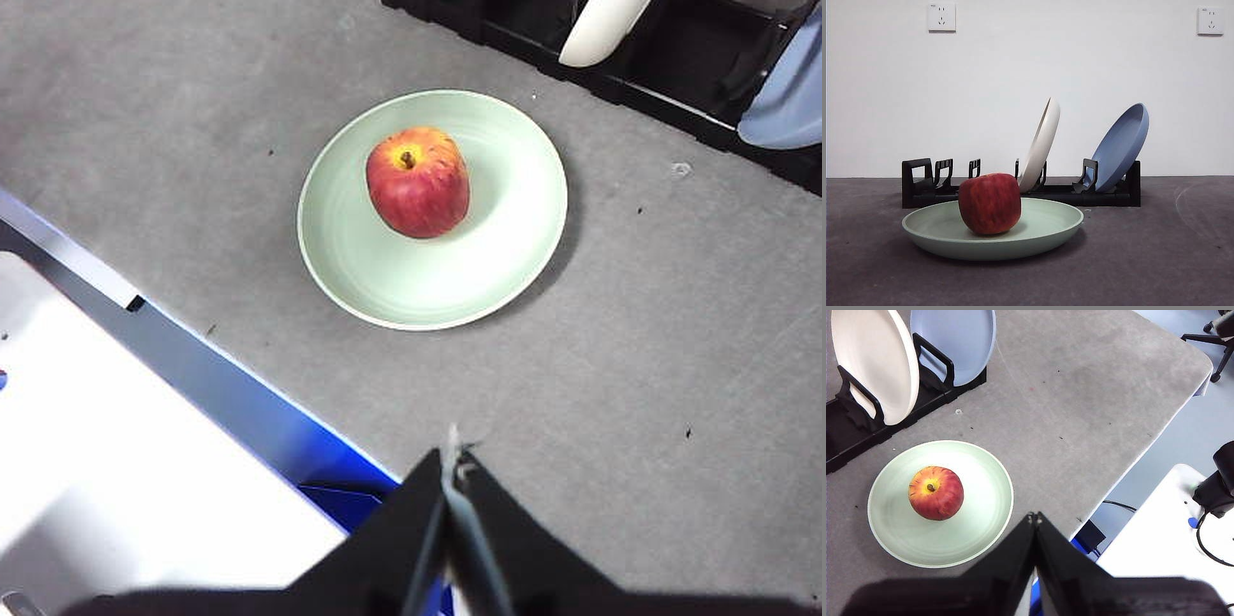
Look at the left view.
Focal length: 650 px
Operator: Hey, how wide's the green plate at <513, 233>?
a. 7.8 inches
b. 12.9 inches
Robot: a.
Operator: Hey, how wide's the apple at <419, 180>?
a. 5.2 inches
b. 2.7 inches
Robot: b.
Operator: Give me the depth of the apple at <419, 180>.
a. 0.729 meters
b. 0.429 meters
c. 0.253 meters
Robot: b.
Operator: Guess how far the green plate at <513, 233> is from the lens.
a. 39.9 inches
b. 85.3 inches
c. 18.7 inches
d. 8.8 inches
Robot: c.
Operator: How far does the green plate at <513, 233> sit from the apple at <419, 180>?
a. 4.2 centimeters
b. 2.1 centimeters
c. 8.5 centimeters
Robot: c.
